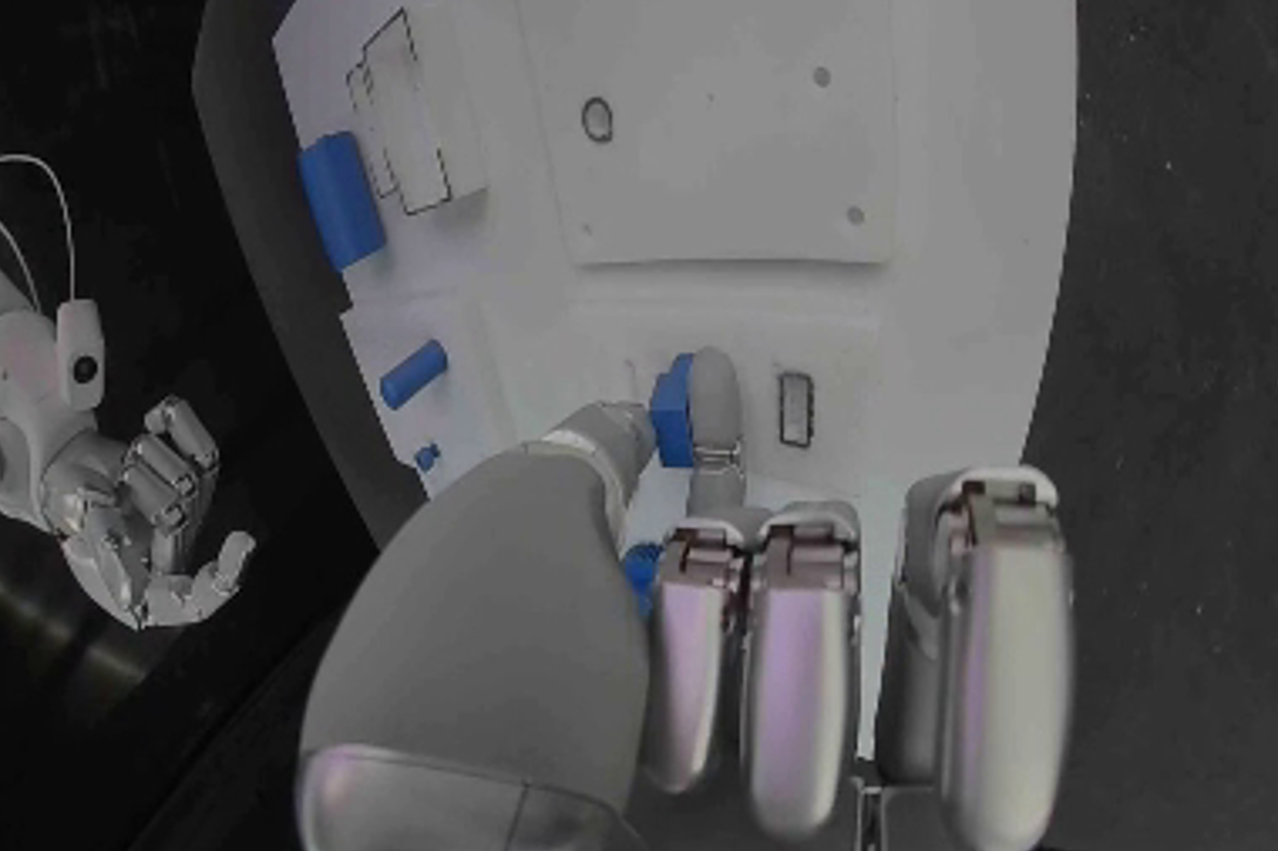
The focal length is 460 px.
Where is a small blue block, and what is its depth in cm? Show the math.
Location: (334, 176)
Opposite edges: (320, 138), (360, 256)
Apparent size = sqrt((360 - 320)**2 + (256 - 138)**2) = 125 px
True size ~ 5.8 cm
Distance from the camera = focal length * true size / apparent size = 460 * 5.8 / 125 = 21.3 cm
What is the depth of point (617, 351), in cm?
17.4
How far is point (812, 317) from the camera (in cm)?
12.9
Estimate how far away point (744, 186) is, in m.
0.118
